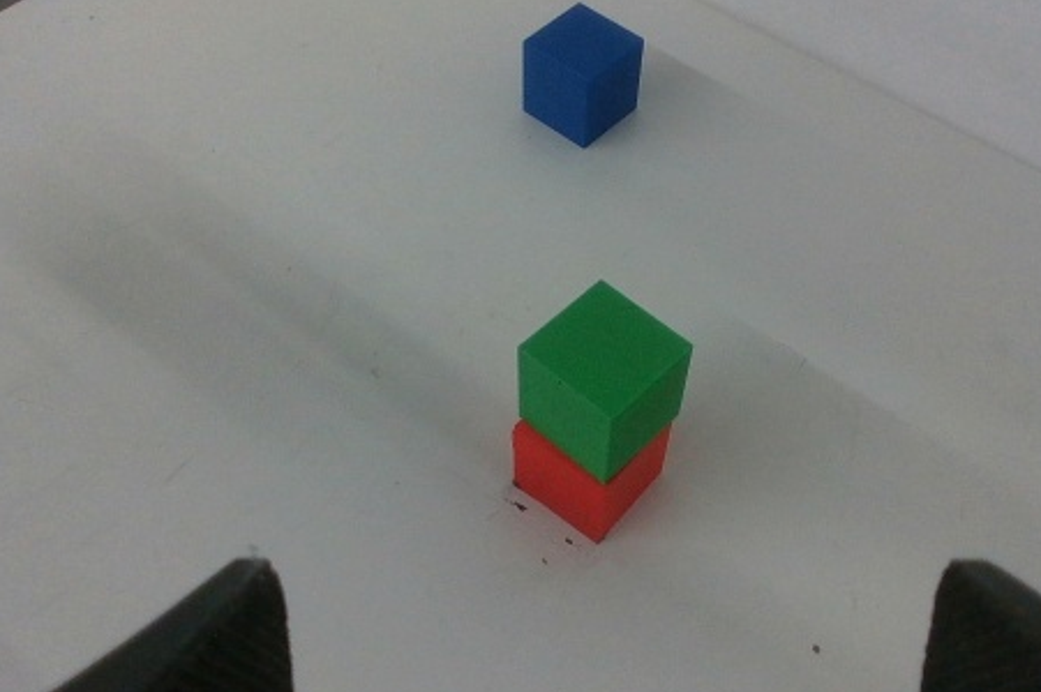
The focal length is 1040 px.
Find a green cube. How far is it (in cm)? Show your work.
Position in the image: (603, 360)
Opposite edges: (544, 434), (658, 320)
Size in pixels = √((658 - 544)² + (434 - 320)²) = 161 px
True size ≈ 6.7 cm
Depth = focal length × true size / size in pixels = 1040 × 6.7 / 161 = 43.3 cm
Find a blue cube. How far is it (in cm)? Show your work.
Position in the image: (582, 51)
Opposite edges: (527, 39), (634, 107)
Size in pixels = √((634 - 527)² + (107 - 39)²) = 127 px
True size ≈ 7.9 cm
Depth = focal length × true size / size in pixels = 1040 × 7.9 / 127 = 64.7 cm
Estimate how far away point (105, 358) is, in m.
0.519
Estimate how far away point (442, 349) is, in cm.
53.1
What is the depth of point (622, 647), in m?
0.441
